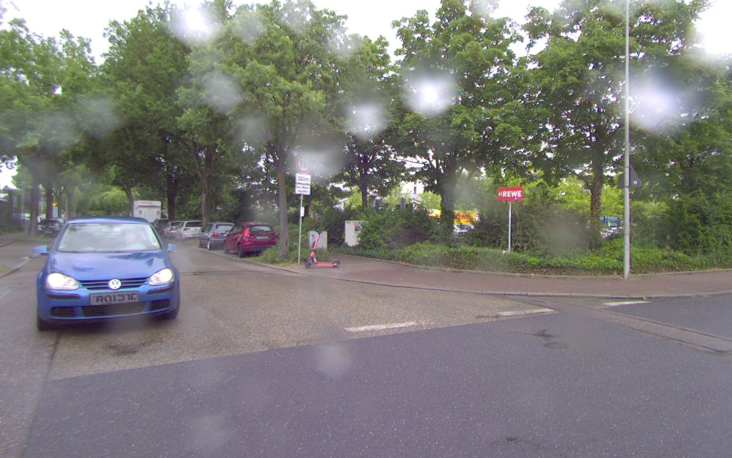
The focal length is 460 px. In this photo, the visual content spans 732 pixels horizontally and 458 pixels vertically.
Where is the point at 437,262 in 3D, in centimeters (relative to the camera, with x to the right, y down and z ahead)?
(224, 100, 1442)

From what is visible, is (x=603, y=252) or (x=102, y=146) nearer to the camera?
(x=603, y=252)

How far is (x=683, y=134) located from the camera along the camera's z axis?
16203 millimetres

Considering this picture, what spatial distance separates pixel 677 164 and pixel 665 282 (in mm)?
9081

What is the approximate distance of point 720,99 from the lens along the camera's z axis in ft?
53.7

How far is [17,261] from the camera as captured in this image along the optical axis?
14.4 m

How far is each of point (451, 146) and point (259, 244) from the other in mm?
8708

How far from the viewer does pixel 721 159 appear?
59.4 feet

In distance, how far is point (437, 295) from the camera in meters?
8.97

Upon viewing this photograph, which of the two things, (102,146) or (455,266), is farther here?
(102,146)

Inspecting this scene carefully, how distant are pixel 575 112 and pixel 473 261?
604cm

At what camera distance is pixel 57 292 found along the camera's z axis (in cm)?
553

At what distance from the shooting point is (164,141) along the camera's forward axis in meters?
40.4

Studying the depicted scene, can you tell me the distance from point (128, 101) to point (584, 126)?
21090 mm

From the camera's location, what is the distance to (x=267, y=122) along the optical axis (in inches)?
540

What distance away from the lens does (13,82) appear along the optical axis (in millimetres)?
23982

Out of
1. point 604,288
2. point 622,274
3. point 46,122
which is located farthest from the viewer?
point 46,122

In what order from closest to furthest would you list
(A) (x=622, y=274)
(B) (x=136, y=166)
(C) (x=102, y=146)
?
(A) (x=622, y=274) < (C) (x=102, y=146) < (B) (x=136, y=166)

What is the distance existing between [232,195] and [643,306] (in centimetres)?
3501

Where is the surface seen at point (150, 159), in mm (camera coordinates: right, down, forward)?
(-20381, -6276, 42435)

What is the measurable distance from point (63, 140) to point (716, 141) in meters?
30.8

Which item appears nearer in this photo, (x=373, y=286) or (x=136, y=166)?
(x=373, y=286)

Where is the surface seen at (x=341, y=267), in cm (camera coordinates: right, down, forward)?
(-74, 110, 1349)
